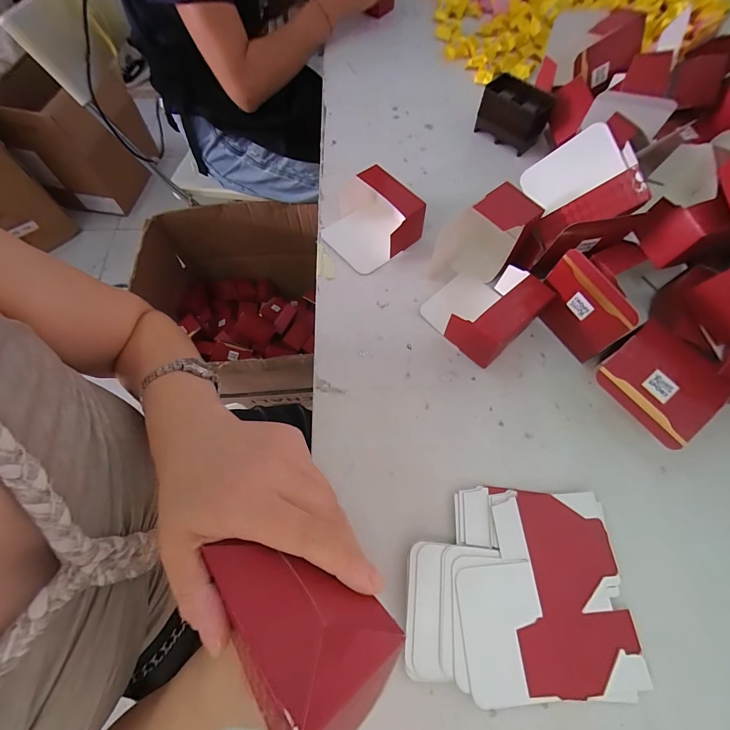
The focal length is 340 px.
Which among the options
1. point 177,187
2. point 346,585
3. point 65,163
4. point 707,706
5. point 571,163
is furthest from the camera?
point 65,163

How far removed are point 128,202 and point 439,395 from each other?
1.644 metres

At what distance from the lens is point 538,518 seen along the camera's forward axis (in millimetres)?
318

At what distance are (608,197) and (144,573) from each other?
51.3 cm

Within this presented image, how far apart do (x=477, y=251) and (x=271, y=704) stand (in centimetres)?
51.2

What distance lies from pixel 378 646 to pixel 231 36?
31.93 inches

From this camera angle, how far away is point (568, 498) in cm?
32.5

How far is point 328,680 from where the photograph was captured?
0.433ft

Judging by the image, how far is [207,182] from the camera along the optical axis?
929mm

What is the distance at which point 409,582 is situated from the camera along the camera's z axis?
29.4 cm

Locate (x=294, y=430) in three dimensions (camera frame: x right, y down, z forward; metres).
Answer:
(-0.047, 0.044, 0.225)

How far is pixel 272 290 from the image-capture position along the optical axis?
3.771 ft

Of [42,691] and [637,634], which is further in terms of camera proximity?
[637,634]

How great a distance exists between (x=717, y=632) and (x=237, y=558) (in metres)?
0.399

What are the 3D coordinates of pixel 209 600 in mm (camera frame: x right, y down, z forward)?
(-73, 111, 161)

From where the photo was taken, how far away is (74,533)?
0.626 feet

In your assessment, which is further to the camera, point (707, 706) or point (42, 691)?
point (707, 706)

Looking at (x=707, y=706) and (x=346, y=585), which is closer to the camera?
(x=346, y=585)

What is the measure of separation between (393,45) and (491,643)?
3.050ft

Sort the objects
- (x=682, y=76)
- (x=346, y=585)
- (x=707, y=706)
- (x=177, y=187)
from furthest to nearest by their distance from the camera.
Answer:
(x=177, y=187), (x=682, y=76), (x=707, y=706), (x=346, y=585)

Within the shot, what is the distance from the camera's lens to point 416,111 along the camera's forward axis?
0.556 m

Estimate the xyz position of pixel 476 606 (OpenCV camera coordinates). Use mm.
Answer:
(94, 203, 286)

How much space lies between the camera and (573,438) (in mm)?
355
